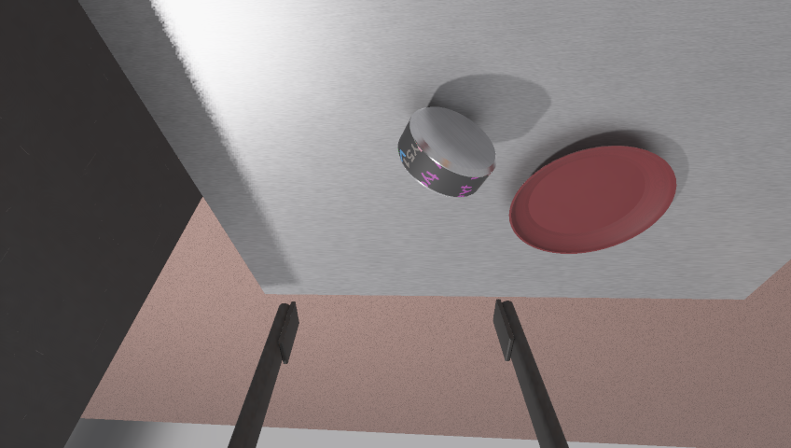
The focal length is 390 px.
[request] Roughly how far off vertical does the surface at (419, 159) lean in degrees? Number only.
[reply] 47
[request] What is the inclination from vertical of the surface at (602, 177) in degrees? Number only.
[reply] 90
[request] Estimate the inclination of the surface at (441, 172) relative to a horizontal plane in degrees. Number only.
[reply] 14
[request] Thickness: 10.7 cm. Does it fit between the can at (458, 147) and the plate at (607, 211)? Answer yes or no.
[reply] No.
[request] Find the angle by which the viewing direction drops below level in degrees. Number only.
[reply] 41
